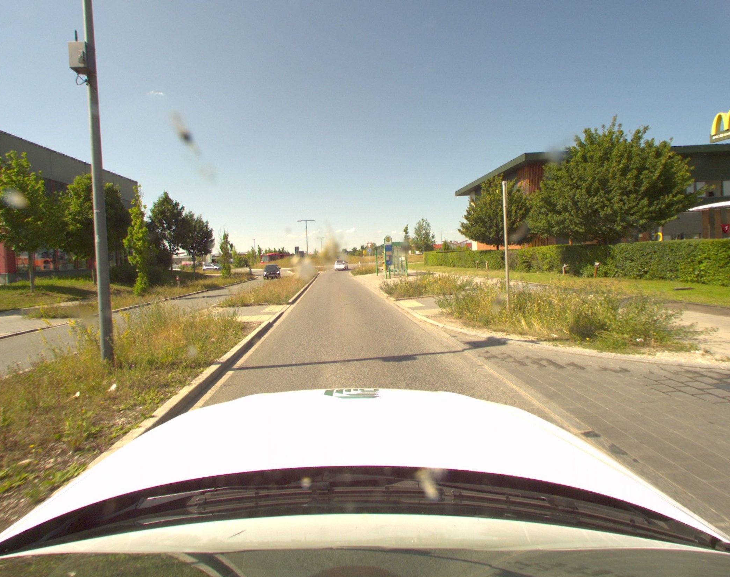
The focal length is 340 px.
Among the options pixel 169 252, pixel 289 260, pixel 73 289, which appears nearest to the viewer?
pixel 73 289

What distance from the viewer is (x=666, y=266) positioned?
485 inches

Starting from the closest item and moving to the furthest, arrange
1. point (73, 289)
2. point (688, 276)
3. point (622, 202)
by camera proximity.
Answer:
point (688, 276) < point (622, 202) < point (73, 289)

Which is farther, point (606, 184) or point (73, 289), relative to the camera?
point (73, 289)

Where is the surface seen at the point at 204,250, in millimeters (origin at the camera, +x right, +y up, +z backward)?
(-21258, 4872, -42981)

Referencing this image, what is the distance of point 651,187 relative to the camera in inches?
530

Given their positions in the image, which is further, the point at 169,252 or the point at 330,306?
the point at 169,252

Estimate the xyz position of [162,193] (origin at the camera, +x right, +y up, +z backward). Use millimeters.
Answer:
(-22000, 10164, -34788)

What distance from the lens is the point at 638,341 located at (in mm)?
5615

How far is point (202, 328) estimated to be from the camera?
680cm

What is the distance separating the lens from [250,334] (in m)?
6.79

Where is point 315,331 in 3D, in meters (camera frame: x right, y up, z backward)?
(-1.12, -0.93, -7.53)

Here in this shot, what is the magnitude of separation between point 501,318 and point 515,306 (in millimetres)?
874

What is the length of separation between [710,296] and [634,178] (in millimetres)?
6339

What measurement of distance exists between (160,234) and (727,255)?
40.4 m

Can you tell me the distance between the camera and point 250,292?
1375 centimetres

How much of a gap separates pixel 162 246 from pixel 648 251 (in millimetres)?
38150

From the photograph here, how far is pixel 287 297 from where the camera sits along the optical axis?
41.5 feet

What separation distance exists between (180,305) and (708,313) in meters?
10.6

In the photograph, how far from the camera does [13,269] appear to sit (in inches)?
959

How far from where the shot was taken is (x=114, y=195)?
75.3 feet

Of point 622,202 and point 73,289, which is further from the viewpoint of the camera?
point 73,289

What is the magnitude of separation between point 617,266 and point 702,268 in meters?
2.89
